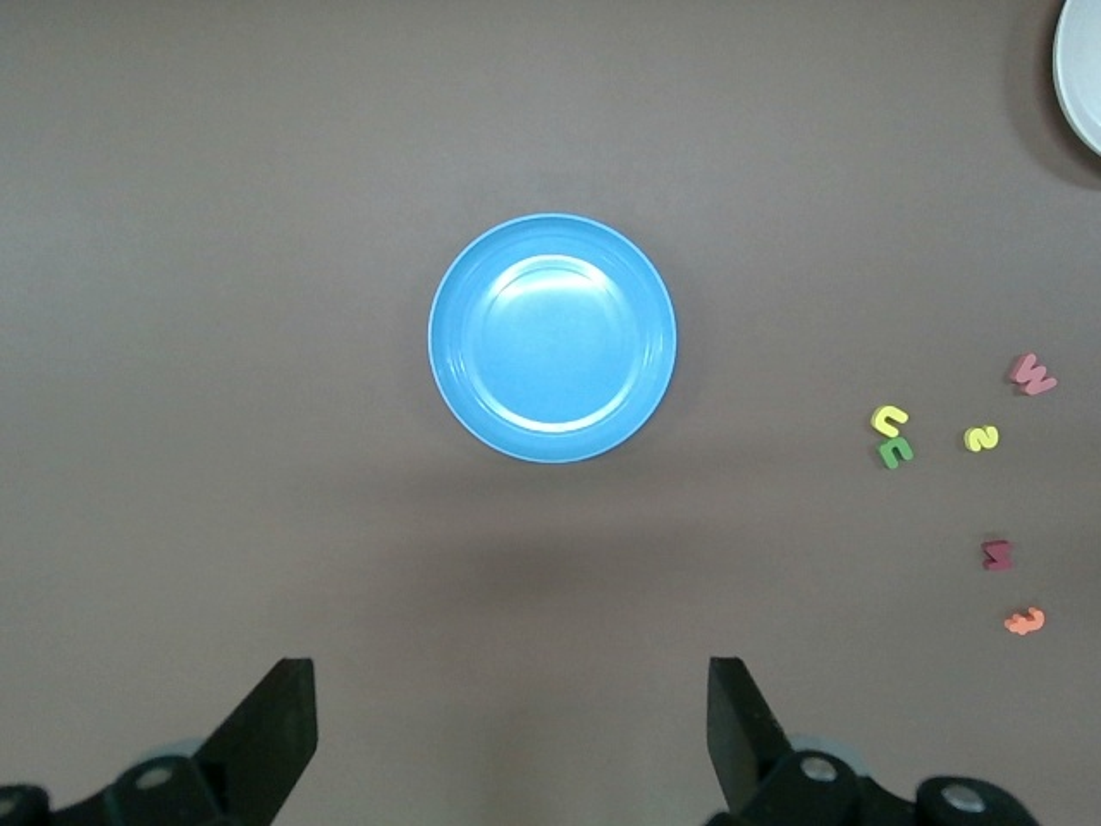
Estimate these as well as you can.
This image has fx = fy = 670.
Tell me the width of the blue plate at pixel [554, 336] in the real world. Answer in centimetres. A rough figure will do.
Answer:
20 cm
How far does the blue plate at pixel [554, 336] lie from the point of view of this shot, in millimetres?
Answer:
547 mm
